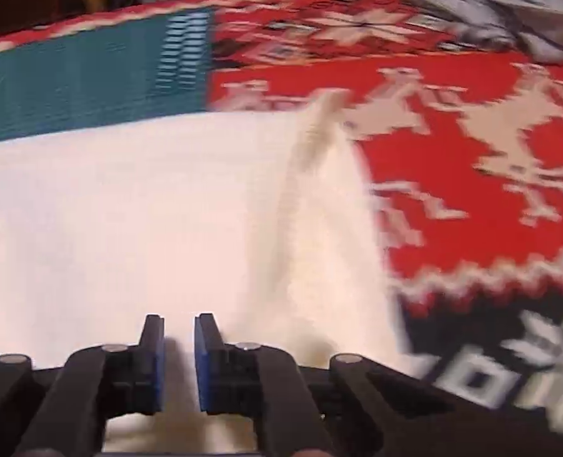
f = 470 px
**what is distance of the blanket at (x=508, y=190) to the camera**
around 227 mm

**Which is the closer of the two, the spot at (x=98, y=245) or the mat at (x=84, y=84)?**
the spot at (x=98, y=245)

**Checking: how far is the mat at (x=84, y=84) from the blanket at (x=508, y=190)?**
around 325 mm

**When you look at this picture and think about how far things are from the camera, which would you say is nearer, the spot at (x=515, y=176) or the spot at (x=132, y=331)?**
the spot at (x=132, y=331)

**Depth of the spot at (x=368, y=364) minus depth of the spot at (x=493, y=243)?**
around -113 mm

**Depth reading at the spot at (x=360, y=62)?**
around 330 mm

